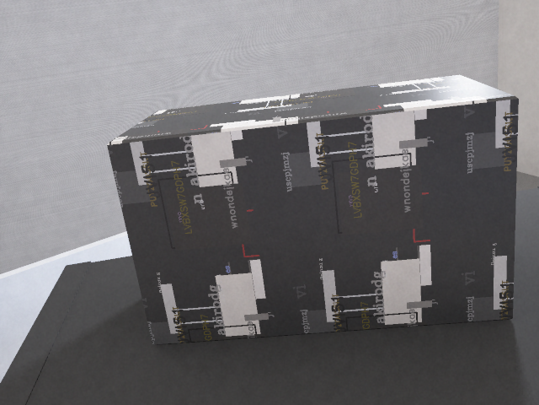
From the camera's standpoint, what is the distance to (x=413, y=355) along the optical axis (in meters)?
0.167

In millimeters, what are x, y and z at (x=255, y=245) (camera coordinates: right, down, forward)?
(-5, 14, 175)

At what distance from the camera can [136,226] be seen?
175mm

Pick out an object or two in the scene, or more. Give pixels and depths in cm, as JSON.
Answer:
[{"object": "box", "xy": [323, 211], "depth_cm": 16.9}]

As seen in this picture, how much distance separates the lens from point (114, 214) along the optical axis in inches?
120.89

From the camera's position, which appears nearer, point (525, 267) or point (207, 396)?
point (207, 396)

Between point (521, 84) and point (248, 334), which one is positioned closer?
point (248, 334)

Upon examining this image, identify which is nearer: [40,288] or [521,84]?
[40,288]

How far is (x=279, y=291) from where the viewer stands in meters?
0.180

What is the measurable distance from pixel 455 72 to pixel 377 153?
150.95 inches

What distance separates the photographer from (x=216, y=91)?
3.101m

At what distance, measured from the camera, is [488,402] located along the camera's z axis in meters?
0.144

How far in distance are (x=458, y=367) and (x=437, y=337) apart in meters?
0.016

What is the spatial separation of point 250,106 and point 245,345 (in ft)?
0.286

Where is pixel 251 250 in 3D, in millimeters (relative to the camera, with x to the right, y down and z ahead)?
(-6, 16, 175)

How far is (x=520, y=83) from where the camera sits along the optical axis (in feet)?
11.944

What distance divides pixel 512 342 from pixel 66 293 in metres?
0.184

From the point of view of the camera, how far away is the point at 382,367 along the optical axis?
16.3 cm
